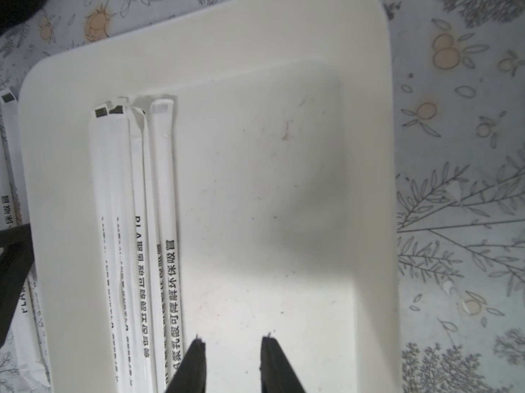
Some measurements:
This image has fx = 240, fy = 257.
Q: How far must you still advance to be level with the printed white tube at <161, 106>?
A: Close to 3.9 in.
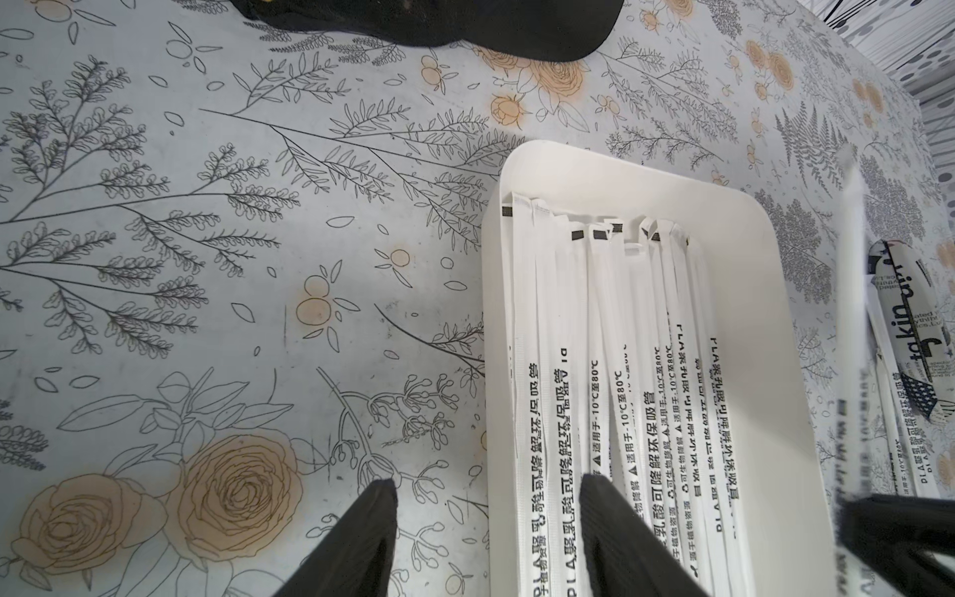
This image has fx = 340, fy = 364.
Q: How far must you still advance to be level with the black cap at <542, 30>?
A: Close to 7.1 in.
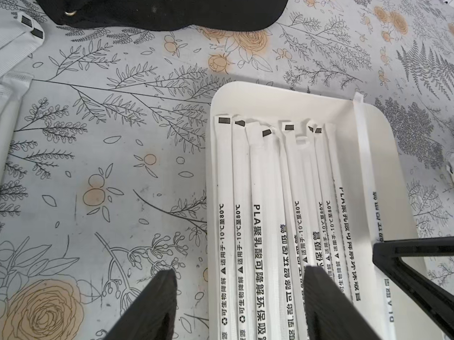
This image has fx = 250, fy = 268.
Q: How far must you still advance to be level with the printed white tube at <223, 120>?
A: Close to 5.0 in.
